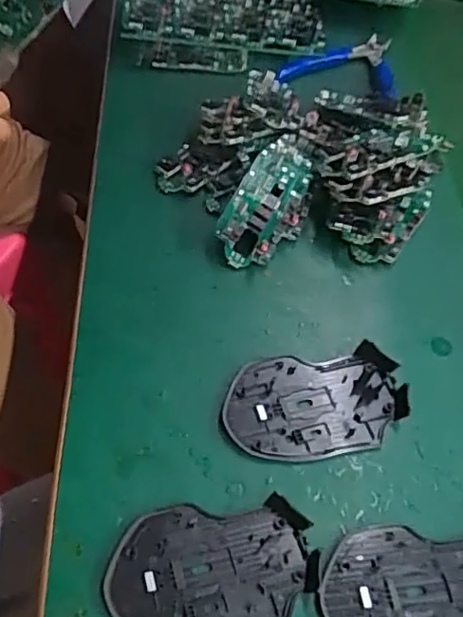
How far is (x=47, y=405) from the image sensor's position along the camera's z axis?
82.5 cm

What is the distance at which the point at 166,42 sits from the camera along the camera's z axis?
581 mm

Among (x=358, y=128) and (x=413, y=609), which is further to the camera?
(x=358, y=128)

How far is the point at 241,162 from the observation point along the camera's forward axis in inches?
19.27

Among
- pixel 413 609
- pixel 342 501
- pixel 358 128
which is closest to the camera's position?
pixel 413 609

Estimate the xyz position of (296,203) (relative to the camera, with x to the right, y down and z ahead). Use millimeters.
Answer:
(46, -75, 459)

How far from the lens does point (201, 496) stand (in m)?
0.329

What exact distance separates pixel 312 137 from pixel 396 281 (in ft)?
0.447

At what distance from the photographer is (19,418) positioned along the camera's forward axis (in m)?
0.816

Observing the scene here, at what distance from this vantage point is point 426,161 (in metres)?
0.498

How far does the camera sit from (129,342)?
15.64 inches

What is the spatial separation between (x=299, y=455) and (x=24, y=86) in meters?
0.719

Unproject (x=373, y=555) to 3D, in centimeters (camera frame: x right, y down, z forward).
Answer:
(8.1, 14.4, 32.0)

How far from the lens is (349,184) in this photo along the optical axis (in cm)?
45.6

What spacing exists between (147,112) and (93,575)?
1.327ft

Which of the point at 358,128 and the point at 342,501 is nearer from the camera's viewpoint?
the point at 342,501

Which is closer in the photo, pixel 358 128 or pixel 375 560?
pixel 375 560

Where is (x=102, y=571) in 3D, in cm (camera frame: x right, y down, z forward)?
(-7.2, 14.7, 29.3)

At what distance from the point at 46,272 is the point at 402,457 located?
805 millimetres

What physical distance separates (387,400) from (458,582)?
4.57 inches

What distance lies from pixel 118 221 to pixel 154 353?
148 millimetres

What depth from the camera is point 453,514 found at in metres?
0.341

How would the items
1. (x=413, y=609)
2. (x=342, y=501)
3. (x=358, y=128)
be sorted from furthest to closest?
(x=358, y=128) > (x=342, y=501) > (x=413, y=609)
